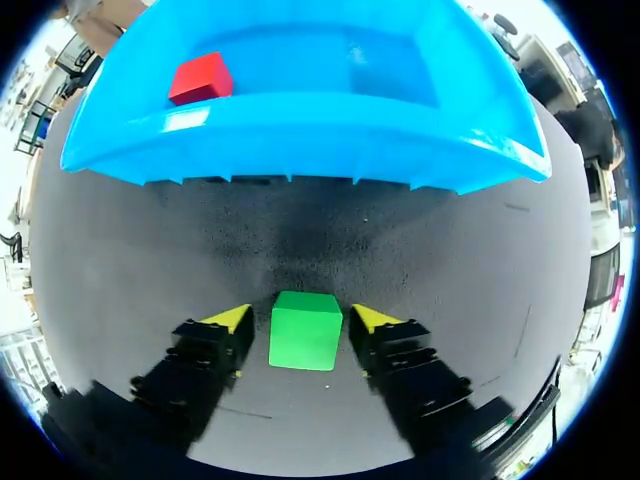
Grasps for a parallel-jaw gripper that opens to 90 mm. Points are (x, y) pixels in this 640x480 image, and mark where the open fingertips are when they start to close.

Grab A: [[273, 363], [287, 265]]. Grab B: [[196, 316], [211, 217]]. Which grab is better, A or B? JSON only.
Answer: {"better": "A", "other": "misses"}

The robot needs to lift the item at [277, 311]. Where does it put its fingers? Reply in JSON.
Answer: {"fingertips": [[255, 317], [355, 324]]}

